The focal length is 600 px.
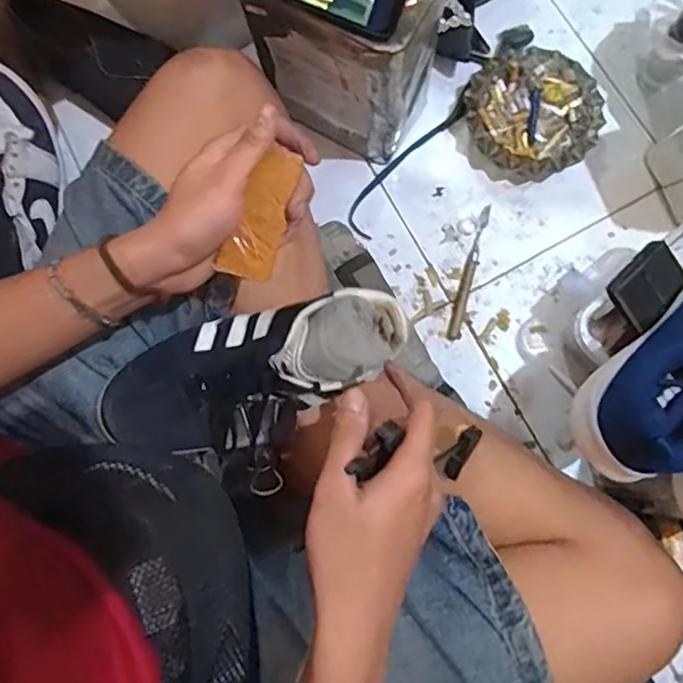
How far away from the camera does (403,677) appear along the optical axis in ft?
1.532

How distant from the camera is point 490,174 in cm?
65.2

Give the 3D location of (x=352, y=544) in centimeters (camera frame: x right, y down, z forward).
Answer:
(0.6, 10.7, 34.6)

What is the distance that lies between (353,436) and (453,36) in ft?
1.626

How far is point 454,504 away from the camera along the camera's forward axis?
49.2cm

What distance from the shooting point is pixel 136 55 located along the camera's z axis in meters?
0.633

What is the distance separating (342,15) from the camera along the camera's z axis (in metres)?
0.430

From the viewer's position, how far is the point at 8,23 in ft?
1.941

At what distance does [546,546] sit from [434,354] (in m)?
0.215

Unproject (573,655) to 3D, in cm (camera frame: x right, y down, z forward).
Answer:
(17.2, 22.5, 47.6)

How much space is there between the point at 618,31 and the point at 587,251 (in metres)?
0.276

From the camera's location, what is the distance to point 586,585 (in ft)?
1.578

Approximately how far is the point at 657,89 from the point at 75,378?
67.4cm

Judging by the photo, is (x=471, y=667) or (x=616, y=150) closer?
(x=471, y=667)

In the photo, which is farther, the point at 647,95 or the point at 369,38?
the point at 647,95

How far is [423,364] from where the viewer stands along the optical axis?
609 millimetres

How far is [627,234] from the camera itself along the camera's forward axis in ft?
2.119

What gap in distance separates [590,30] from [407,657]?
0.681 m

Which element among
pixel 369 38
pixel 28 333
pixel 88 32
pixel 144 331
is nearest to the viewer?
pixel 28 333

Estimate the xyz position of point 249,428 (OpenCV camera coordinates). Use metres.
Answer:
(-0.074, 0.067, 0.505)

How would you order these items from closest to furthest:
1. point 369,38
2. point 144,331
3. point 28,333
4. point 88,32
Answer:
point 28,333
point 369,38
point 144,331
point 88,32

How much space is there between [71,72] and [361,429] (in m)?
0.536
